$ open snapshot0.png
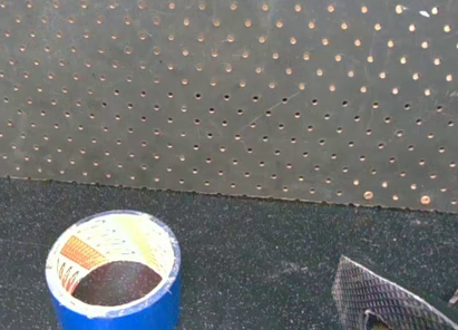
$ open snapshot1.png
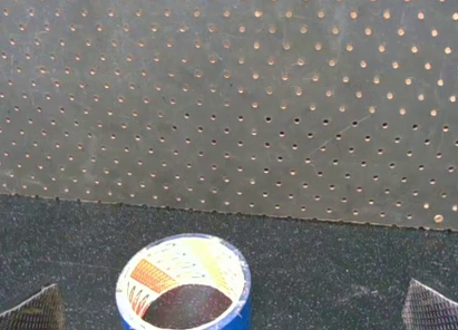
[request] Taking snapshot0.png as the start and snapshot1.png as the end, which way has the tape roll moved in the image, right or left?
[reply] right
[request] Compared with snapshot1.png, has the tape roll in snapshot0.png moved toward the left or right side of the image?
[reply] left
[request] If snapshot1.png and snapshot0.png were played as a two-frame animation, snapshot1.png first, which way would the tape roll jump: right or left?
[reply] left
